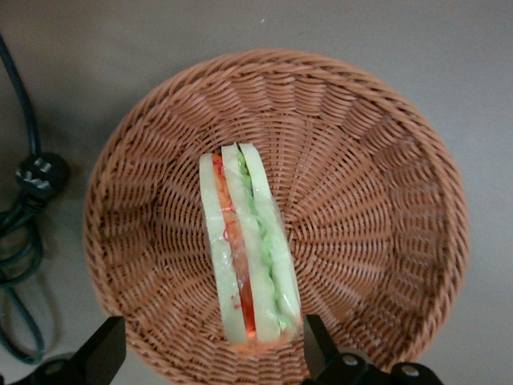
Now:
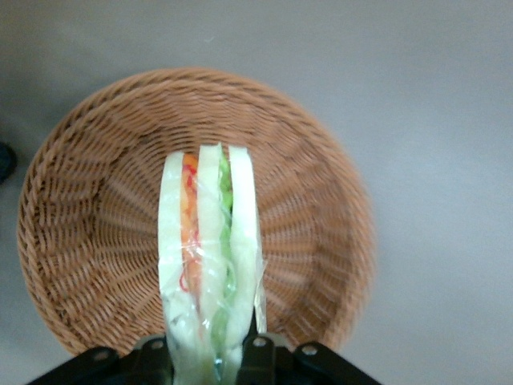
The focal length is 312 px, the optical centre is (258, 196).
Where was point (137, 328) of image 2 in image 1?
[207, 332]
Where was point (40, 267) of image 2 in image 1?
[110, 278]
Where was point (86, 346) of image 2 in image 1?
[163, 355]
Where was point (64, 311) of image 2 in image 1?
[137, 322]
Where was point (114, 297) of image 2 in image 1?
[180, 302]
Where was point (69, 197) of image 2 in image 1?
[130, 204]
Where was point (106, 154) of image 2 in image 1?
[164, 154]
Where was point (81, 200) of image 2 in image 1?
[141, 206]
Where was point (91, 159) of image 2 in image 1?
[150, 161]
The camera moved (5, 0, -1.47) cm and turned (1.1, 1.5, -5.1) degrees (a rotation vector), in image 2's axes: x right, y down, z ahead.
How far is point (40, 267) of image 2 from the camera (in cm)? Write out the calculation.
In image 1: (110, 278)
Lens distortion: small
Without the rotation = (110, 278) rotated by (-1.1, -1.5, 5.1) degrees = (92, 271)
Shift in x = 92 − 40 = 52 px
Pixels from centre = 92 − 258 = -166 px
Depth = (focal length × move right − pixels from centre × move ahead) ÷ shift = (312 × 5 − (-166) × (-1.47)) ÷ 52 = (1560 − 244.02) ÷ 52 = 1315.98 ÷ 52 = 25.3 cm
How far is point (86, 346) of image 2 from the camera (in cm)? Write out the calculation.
In image 1: (163, 355)
Lens distortion: small
Without the rotation = (163, 355) rotated by (-1.1, -1.5, 5.1) degrees = (139, 354)
Shift in x = 139 − 86 = 53 px
Pixels from centre = 139 − 258 = -119 px
Depth = (focal length × move right − pixels from centre × move ahead) ÷ shift = (312 × 5 − (-119) × (-1.47)) ÷ 53 = (1560 − 174.93) ÷ 53 = 1385.07 ÷ 53 = 26.1 cm
